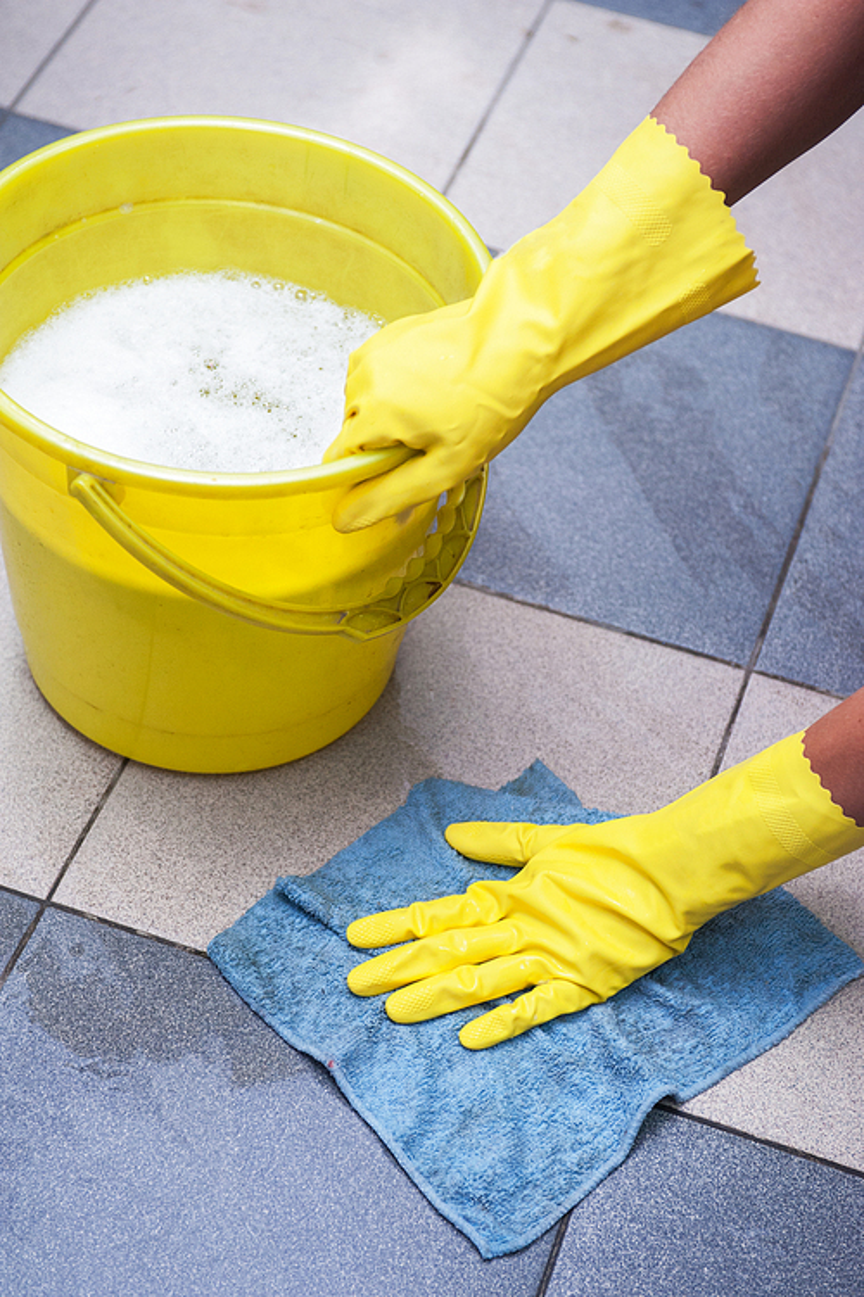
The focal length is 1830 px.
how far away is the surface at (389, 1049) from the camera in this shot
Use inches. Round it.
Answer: About 38 inches.
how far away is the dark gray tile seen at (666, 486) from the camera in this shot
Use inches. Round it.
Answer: About 48 inches.
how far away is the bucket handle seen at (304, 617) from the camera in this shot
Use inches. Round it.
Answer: About 36 inches.
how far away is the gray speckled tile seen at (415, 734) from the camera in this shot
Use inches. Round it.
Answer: About 43 inches.
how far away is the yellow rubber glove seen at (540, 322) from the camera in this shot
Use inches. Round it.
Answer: About 35 inches.
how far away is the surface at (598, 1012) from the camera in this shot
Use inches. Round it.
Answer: About 39 inches.
